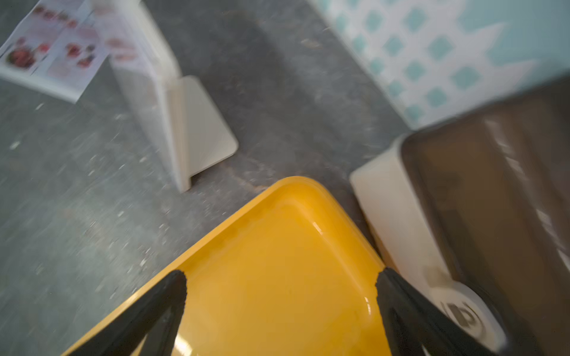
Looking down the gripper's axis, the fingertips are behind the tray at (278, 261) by 6 in.
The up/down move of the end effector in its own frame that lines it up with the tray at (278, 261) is 6 in down.
